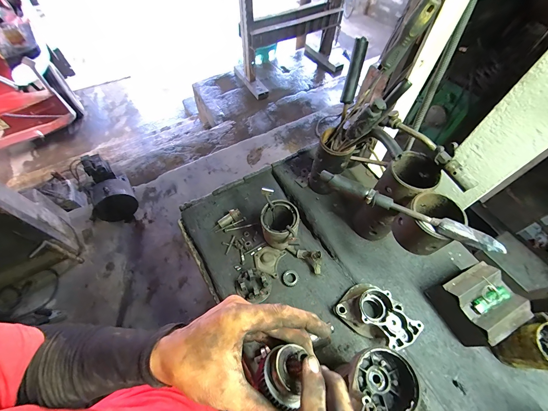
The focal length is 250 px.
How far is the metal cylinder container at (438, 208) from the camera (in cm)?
44.3
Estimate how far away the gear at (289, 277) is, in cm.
58.2
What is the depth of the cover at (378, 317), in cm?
52.1
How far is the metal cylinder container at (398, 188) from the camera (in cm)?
55.3
